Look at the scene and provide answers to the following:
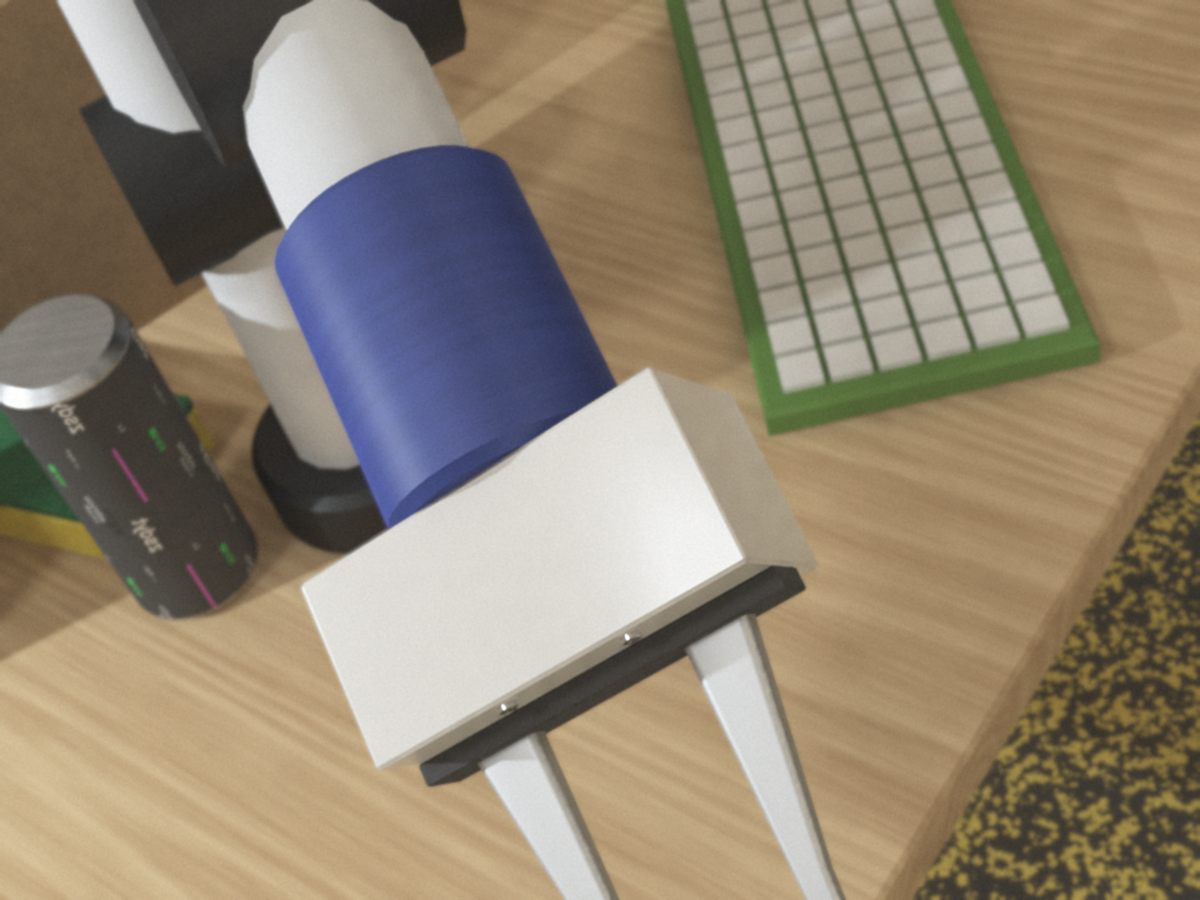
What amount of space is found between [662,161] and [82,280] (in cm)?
26.6

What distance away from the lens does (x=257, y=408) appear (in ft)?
2.464

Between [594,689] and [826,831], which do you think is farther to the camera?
[826,831]

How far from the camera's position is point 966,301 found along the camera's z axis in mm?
681

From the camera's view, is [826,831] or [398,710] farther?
[826,831]

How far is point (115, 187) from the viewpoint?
29.71 inches

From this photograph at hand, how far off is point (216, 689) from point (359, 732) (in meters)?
0.065

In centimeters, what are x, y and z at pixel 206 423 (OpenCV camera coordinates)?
(-17.0, -1.1, 75.2)

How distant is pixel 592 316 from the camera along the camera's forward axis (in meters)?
0.744

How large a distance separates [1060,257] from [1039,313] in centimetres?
3.5

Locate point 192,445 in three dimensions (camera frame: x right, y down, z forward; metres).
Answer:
(-0.150, -0.002, 0.639)

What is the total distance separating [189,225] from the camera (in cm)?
55.6

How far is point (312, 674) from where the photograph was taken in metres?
0.651

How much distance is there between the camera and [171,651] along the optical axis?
2.207 ft

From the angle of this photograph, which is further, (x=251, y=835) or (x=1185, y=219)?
(x=1185, y=219)

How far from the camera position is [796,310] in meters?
0.697

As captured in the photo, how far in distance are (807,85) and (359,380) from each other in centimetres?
44.3
